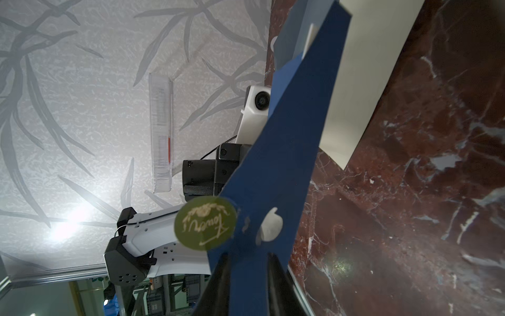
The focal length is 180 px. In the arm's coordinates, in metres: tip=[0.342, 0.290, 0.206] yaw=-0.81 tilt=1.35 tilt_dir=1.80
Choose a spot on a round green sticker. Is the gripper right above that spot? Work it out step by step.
Round green sticker: pixel (206, 218)
Going straight down, the gripper lands at: (486, 231)
Error right in the picture ~ 0.009 m (measured parallel to the ground, though from here the point appears left of the landing spot)
Error up in the picture ~ 0.024 m
Picture right, in the arm's axes = (cos(yaw), sin(yaw)) = (cos(-0.81), sin(-0.81)) = (0.689, -0.724)
Picture up, in the arm's axes = (-sin(yaw), cos(yaw)) = (0.724, 0.689)
Move = error right * picture right + error up * picture up = 0.009 * (0.689, -0.724) + 0.024 * (0.724, 0.689) = (0.024, 0.010) m
Target = tip + move = (0.342, 0.290) + (0.024, 0.010) = (0.366, 0.300) m
Distance to move = sqrt(0.024**2 + 0.010**2) = 0.026 m
Lined up (within 0.02 m)? 0.026 >= 0.02, so no
